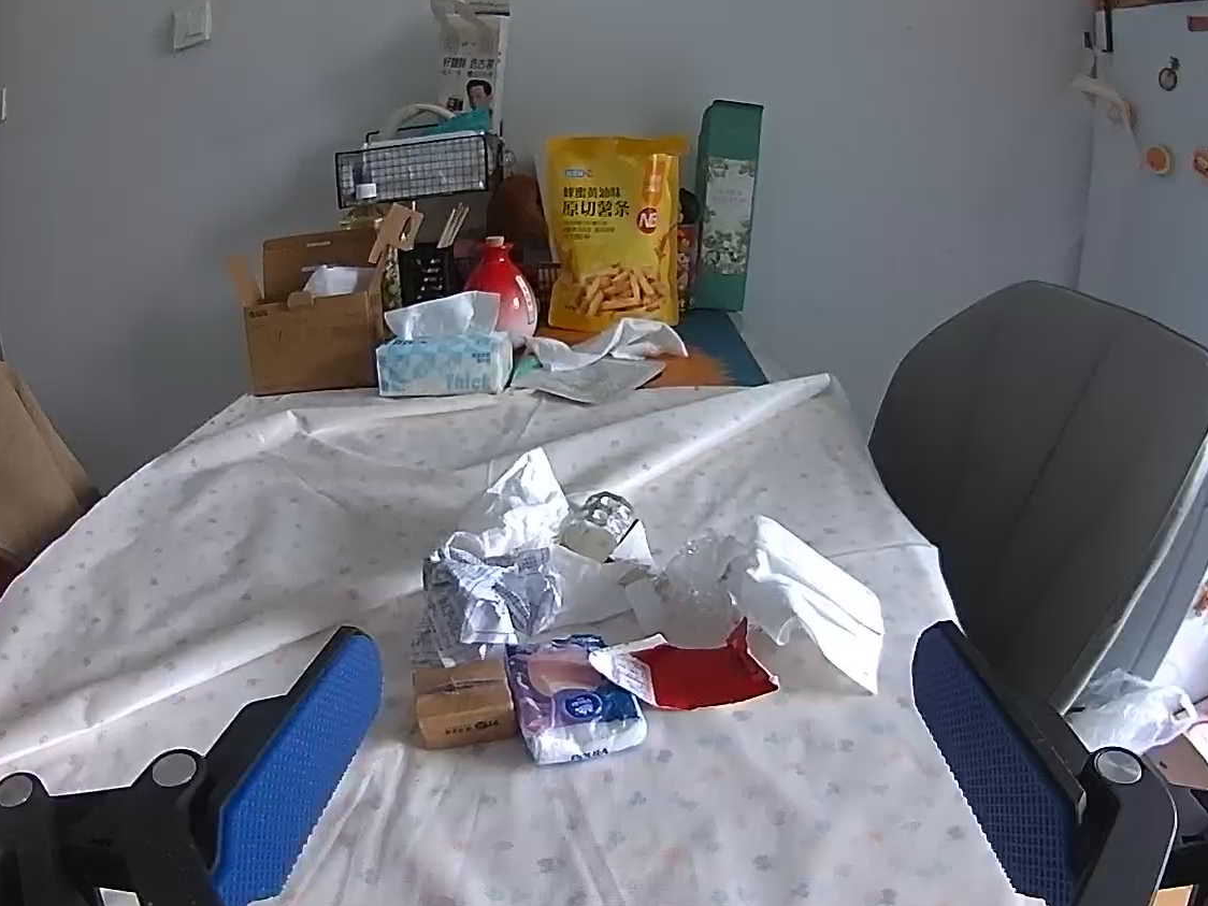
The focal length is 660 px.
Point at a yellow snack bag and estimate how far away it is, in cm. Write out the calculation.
Position in the image: (609, 190)
Edge pixels: (550, 234), (676, 234)
Span in the image = 676 - 550 = 126 px
True span ~ 18.0 cm
Depth = focal length * true span / span in the image = 660 * 18.0 / 126 = 94.3 cm
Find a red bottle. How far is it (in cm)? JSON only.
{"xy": [495, 273], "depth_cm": 80.1}
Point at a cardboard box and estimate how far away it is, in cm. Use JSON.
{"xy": [305, 341], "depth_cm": 68.6}
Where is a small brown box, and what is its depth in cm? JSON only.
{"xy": [460, 705], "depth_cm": 28.1}
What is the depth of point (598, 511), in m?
0.44
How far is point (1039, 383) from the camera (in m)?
0.68
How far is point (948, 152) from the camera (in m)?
1.05
